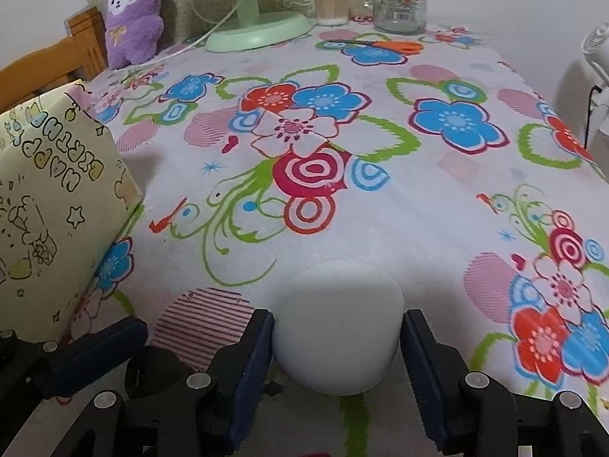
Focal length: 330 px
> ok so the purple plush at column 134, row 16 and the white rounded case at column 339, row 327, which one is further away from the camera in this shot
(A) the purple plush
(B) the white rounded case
(A)
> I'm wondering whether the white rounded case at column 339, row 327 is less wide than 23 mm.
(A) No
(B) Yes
(A)
